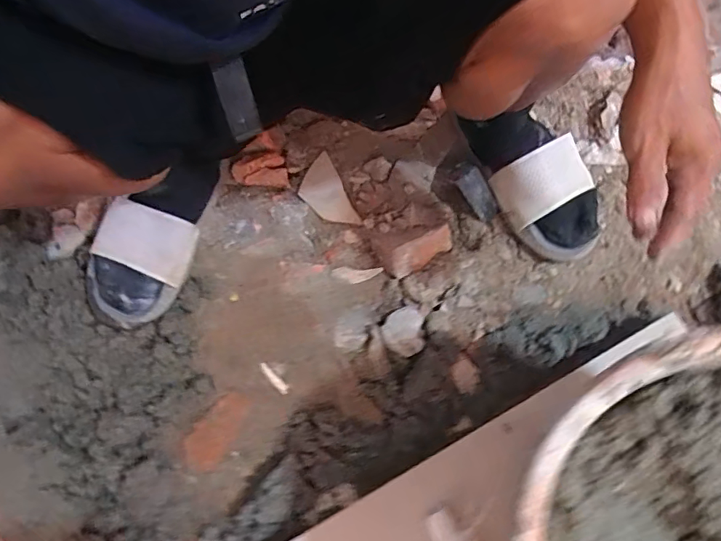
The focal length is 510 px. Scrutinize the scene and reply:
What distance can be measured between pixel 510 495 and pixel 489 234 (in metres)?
0.31

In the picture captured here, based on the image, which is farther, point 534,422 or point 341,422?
point 341,422

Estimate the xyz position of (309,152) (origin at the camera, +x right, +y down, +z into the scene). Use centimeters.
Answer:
(-6.8, -15.8, 67.8)

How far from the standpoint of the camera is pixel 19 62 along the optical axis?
27.8 centimetres

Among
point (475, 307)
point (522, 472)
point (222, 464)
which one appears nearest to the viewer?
point (522, 472)

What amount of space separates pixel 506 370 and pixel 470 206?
203mm

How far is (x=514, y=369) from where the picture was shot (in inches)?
21.55

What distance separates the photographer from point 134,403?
537 mm

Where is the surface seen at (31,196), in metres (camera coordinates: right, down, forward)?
(-0.210, -0.047, 0.323)

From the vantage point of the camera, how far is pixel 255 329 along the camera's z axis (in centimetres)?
57.9

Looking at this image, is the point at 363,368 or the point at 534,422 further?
the point at 363,368

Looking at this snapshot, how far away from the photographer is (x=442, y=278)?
60.0cm

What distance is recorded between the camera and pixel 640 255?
593mm

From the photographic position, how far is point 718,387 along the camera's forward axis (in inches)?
12.54

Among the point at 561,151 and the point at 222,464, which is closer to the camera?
the point at 222,464

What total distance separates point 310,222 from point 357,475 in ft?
1.01

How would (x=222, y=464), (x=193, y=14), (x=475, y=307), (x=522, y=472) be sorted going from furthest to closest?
(x=475, y=307) > (x=222, y=464) > (x=522, y=472) > (x=193, y=14)

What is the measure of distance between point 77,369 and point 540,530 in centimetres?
49.2

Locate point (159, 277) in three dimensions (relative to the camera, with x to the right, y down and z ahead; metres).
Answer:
(-0.227, 0.008, 0.572)

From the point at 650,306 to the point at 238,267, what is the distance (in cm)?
47.6

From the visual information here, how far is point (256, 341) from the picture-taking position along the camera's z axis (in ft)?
1.88

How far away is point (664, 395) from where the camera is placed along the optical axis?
12.56 inches

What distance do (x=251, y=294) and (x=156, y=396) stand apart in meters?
0.15
